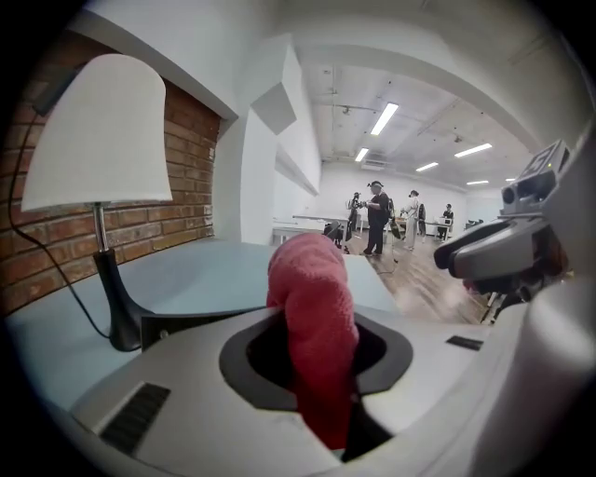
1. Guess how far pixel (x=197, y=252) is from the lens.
45 centimetres
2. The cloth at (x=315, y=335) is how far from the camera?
7 centimetres
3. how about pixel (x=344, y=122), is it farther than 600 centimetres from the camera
no
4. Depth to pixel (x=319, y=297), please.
7 centimetres
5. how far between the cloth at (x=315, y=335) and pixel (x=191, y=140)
81 centimetres
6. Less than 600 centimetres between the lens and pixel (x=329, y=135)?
yes
